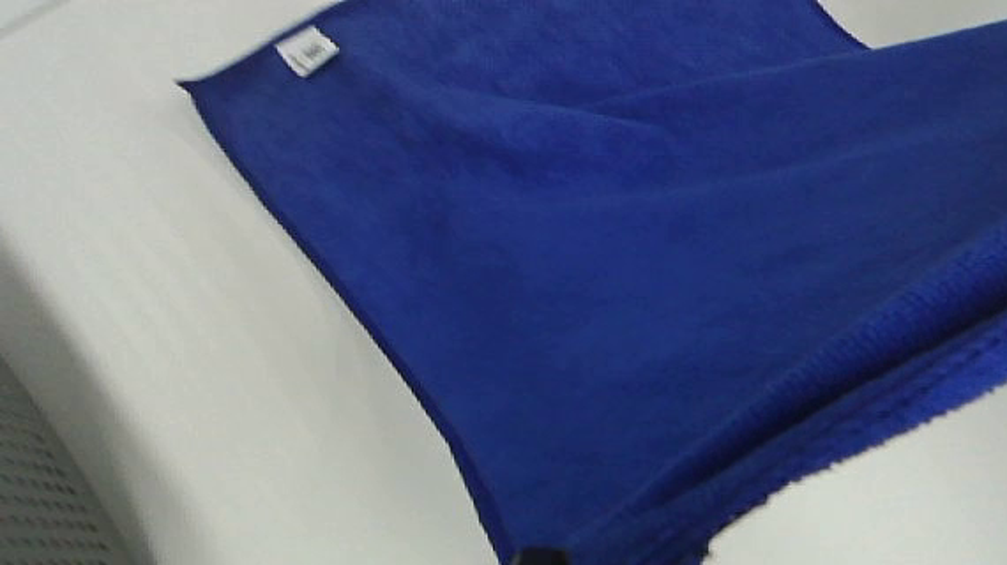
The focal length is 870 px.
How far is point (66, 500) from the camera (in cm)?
39.0
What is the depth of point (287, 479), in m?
0.448
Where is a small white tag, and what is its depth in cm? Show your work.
Location: (310, 57)
Endpoints: (288, 63), (325, 36)
Apparent size = √((325 - 288)² + (63 - 36)²) = 46 px
Actual size ≈ 2.6 cm
Depth = focal length · actual size / apparent size = 870 · 2.6 / 46 = 49.2 cm
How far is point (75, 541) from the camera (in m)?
0.369
